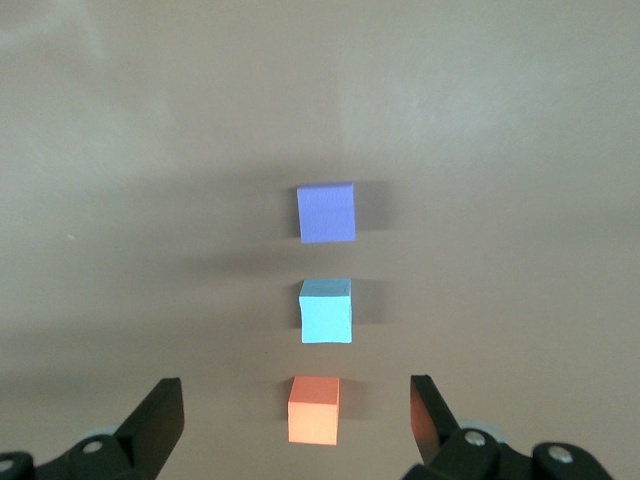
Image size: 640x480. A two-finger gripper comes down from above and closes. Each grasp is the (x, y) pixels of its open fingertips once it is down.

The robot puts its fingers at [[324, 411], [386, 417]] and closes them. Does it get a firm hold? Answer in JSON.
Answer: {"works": false, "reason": "finger_hits_object"}

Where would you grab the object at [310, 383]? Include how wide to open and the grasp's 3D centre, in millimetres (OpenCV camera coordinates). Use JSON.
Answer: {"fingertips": [[284, 406], [345, 410]], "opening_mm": 81, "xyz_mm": [-10, 222, 512]}

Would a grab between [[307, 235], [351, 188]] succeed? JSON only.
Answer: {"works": false, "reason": "finger_hits_object"}

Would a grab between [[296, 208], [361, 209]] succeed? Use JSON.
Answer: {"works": true}

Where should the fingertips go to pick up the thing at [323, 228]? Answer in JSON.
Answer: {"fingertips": [[294, 212], [364, 207]]}

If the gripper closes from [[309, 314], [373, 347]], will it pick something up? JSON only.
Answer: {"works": false, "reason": "finger_hits_object"}

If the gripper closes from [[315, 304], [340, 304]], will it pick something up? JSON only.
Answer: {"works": false, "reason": "too_narrow"}

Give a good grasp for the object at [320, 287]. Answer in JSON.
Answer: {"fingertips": [[296, 308], [359, 308]]}

